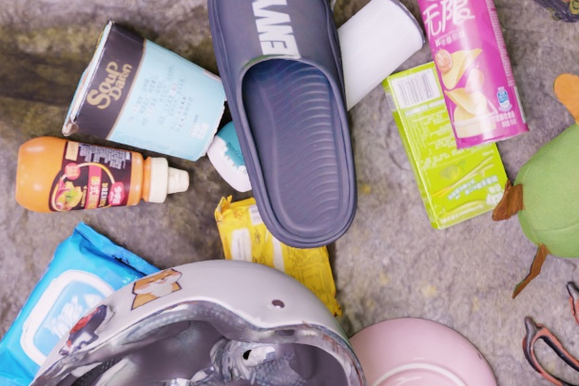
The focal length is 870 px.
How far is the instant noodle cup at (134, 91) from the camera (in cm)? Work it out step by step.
Opposite edges: (82, 74), (214, 136)
Real span: about 12.9 cm
Apparent span = sqrt((214 - 82)^2 + (136 - 74)^2) = 146 px
Distance = focal length * real span / apparent span = 870 * 12.9 / 146 = 76.9 cm
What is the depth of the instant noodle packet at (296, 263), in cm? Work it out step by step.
Opposite edges: (221, 198), (340, 318)
Real span: about 15.6 cm
Apparent span = sqrt((340 - 221)^2 + (318 - 198)^2) = 169 px
Distance = focal length * real span / apparent span = 870 * 15.6 / 169 = 80.3 cm
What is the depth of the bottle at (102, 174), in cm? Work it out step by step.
Opposite edges: (16, 174), (189, 174)
Real span: about 15.4 cm
Apparent span = 189 - 16 = 173 px
Distance = focal length * real span / apparent span = 870 * 15.4 / 173 = 77.4 cm
